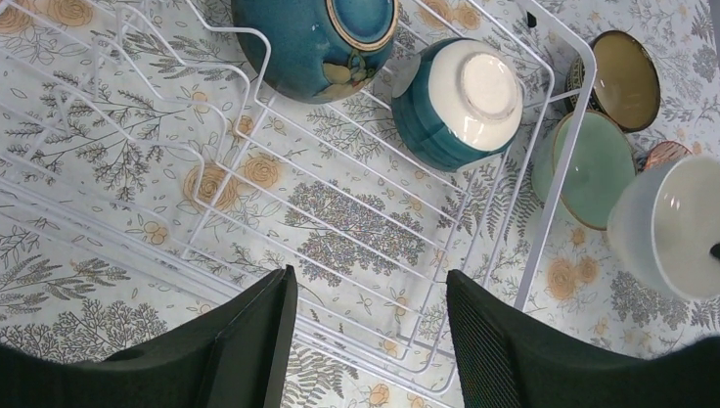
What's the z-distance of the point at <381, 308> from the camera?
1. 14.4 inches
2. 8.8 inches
1
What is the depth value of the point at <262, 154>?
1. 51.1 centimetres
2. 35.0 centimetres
2
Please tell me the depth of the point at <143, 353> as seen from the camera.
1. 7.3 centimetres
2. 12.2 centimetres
1
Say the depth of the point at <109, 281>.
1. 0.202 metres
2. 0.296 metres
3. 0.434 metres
2
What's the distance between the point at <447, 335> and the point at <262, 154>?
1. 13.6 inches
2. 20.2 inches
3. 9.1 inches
3
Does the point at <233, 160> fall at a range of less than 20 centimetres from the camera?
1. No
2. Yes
1
